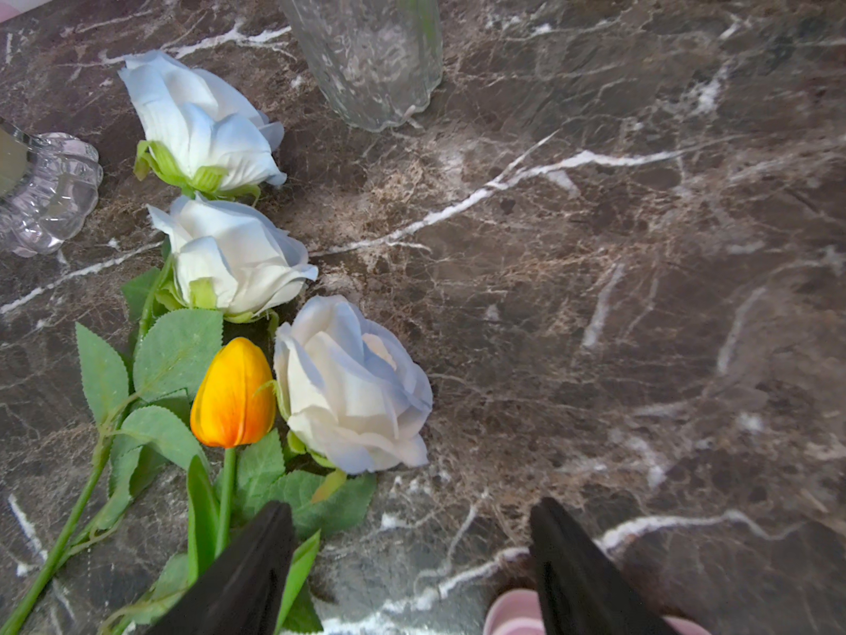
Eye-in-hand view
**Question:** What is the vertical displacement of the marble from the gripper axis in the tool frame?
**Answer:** 1.7 inches up.

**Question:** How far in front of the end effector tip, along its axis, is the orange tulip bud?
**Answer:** 2.2 inches.

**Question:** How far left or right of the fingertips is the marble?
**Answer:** 4.2 inches right.

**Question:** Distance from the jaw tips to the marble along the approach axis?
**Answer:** 4.4 inches.

